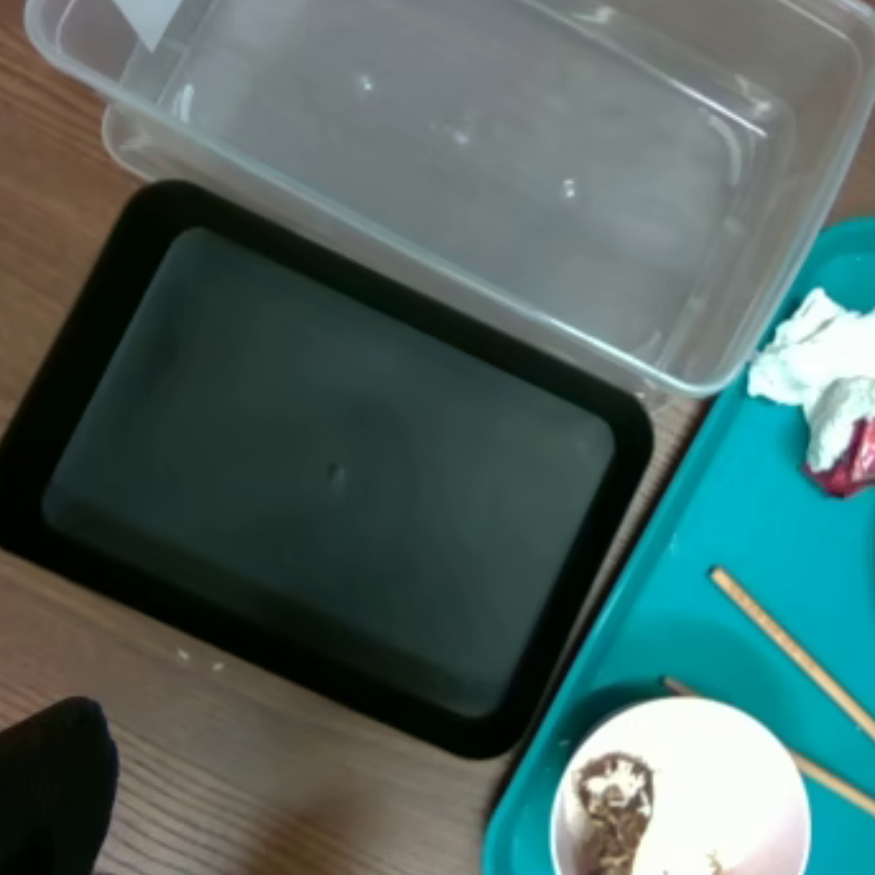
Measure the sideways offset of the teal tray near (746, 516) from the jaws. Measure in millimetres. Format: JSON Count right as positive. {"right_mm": 121}
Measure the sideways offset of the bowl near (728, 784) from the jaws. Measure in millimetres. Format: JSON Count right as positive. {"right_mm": 105}
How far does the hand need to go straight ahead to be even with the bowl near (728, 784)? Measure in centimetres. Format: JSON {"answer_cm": 21.8}
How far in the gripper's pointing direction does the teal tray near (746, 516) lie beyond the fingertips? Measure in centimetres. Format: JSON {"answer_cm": 30.3}
